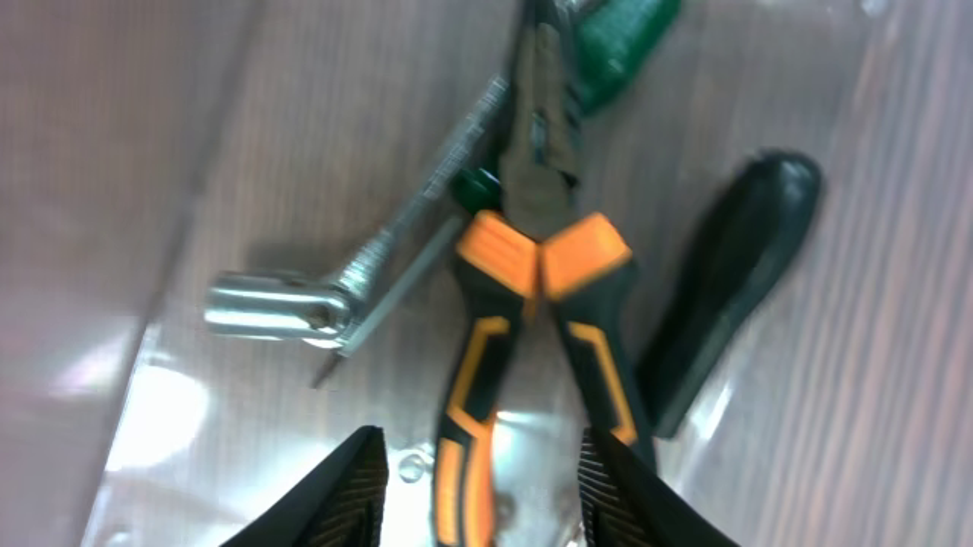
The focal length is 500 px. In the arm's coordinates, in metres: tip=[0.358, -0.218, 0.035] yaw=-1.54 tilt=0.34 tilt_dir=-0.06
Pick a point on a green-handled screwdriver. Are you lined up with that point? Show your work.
Green-handled screwdriver: pixel (622, 31)
Spot straight below the gripper: (482, 422)
Offset right in the image ≈ 0.034 m
Offset up in the image ≈ 0.089 m
Image right, in the arm's axes = (cos(yaw), sin(yaw)) = (cos(-1.54), sin(-1.54)) = (0.031, -1.000)
Image up, in the arm's axes = (-sin(yaw), cos(yaw)) = (1.000, 0.031)
Move = offset right × image right + offset up × image up = 0.034 × (0.031, -1.000) + 0.089 × (1.000, 0.031) = (0.090, -0.031) m
Goal = tip + move = (0.358, -0.218) + (0.090, -0.031) = (0.448, -0.249) m
Length of the move = √(0.090² + (-0.031)²) = 0.095 m
Lined up (within 0.02 m)? 0.095 ≥ 0.02, so no
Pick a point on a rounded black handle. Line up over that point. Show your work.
Rounded black handle: pixel (730, 289)
Spot straight below the gripper: (482, 422)
Offset right in the image ≈ 0.061 m
Offset up in the image ≈ 0.027 m
Image right, in the arm's axes = (cos(yaw), sin(yaw)) = (cos(-1.54), sin(-1.54)) = (0.031, -1.000)
Image up, in the arm's axes = (-sin(yaw), cos(yaw)) = (1.000, 0.031)
Move = offset right × image right + offset up × image up = 0.061 × (0.031, -1.000) + 0.027 × (1.000, 0.031) = (0.029, -0.060) m
Goal = tip + move = (0.358, -0.218) + (0.029, -0.060) = (0.387, -0.278) m
Length of the move = √(0.029² + (-0.060)²) = 0.067 m
Lined up to begin with (within 0.02 m)? 0.067 ≥ 0.02, so no
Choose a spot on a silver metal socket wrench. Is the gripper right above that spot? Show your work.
Silver metal socket wrench: pixel (295, 304)
Spot straight below the gripper: (482, 422)
Offset right in the image ≈ -0.046 m
Offset up in the image ≈ 0.022 m
Image right, in the arm's axes = (cos(yaw), sin(yaw)) = (cos(-1.54), sin(-1.54)) = (0.031, -1.000)
Image up, in the arm's axes = (-sin(yaw), cos(yaw)) = (1.000, 0.031)
Move = offset right × image right + offset up × image up = -0.046 × (0.031, -1.000) + 0.022 × (1.000, 0.031) = (0.021, 0.047) m
Goal = tip + move = (0.358, -0.218) + (0.021, 0.047) = (0.379, -0.171) m
Length of the move = √(0.021² + 0.047²) = 0.051 m
Lined up (within 0.02 m)? 0.051 ≥ 0.02, so no
